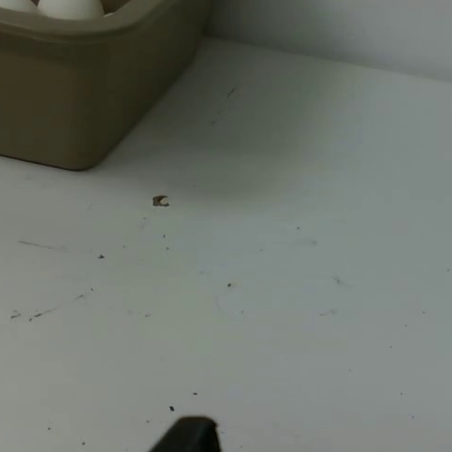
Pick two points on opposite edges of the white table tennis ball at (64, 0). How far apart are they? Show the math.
Physical size ~ 3.5 cm
Edge pixels: (39, 0), (99, 0)
Size in the image = 99 - 39 = 60 px
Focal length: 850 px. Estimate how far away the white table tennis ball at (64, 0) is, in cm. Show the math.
Depth = focal length * physical size / size in the image = 850 * 3.5 / 60 = 49.6 cm
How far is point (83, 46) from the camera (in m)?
0.373
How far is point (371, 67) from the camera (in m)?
0.596
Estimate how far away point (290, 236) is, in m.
0.416
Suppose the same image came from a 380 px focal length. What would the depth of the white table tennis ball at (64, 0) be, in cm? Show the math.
Depth = focal length * physical size / size in the image = 380 * 3.5 / 60 = 22.2 cm
